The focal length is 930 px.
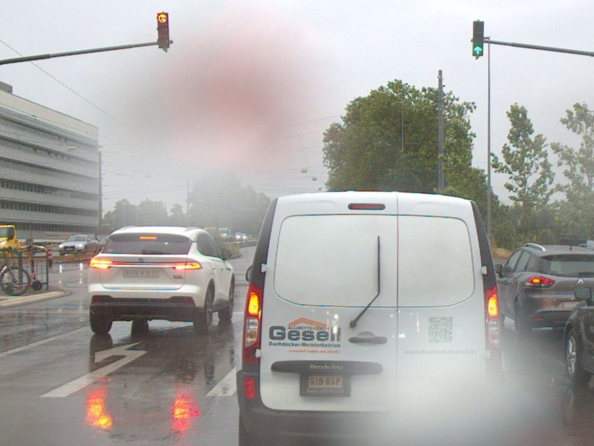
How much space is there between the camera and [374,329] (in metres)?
5.73

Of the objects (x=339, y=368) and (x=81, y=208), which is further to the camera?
(x=81, y=208)

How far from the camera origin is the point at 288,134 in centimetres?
578

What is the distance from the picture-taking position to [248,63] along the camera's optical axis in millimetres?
5792

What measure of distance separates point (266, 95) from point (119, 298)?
9.19 m

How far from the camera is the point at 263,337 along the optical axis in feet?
19.0

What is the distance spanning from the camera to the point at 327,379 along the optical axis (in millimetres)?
5684

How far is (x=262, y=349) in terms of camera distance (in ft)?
19.1

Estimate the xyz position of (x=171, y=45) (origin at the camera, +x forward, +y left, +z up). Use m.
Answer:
(23.12, 3.03, 4.08)

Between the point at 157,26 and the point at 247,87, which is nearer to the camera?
the point at 247,87

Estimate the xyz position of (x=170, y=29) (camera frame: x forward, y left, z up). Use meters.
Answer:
(22.99, 3.01, 4.43)

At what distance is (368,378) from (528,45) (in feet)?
61.3

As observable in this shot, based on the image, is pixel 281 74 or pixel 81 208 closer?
pixel 281 74

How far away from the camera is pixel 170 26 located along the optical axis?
908 inches

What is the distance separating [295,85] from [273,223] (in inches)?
32.6

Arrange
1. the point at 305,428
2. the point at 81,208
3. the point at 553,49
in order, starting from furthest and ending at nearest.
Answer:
1. the point at 553,49
2. the point at 81,208
3. the point at 305,428

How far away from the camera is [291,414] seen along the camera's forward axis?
570 centimetres

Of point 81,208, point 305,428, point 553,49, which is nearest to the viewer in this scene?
point 305,428

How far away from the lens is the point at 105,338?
47.3 feet

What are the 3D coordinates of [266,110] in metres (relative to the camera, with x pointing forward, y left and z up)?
(5.82, 0.18, 0.66)

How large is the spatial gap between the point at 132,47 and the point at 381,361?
1895 cm

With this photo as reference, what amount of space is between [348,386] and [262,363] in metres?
0.54

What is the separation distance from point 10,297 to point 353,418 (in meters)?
19.4
